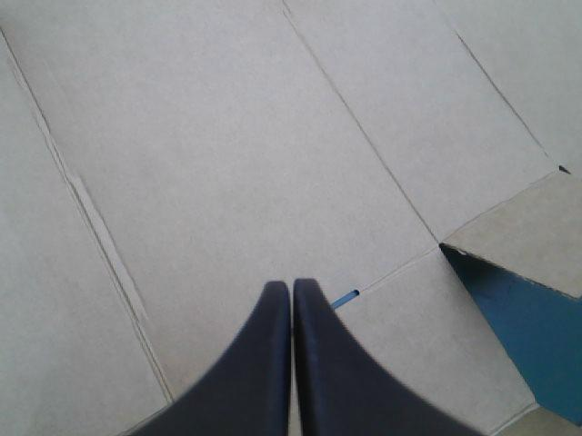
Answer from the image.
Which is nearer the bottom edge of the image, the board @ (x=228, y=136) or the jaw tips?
the jaw tips

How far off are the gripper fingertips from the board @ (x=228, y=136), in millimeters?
191

